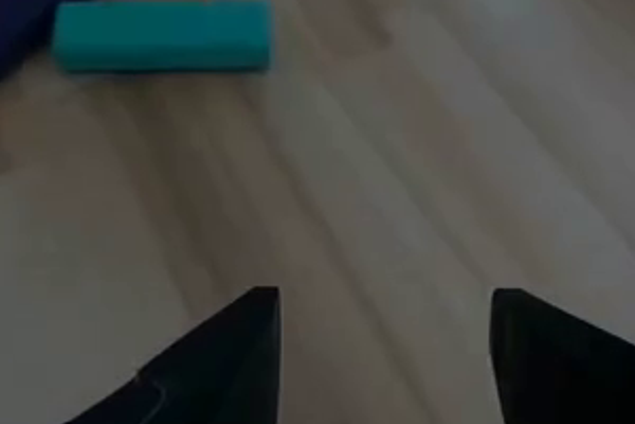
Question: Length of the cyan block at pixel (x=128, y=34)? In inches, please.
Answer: 3.0 in

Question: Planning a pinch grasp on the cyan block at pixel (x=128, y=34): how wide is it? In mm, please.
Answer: 25 mm

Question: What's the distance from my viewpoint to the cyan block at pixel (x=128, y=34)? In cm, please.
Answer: 24.2 cm

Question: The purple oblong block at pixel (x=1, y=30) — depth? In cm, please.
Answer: 23.8 cm

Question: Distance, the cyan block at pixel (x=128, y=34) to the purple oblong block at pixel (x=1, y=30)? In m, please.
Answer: 0.044 m

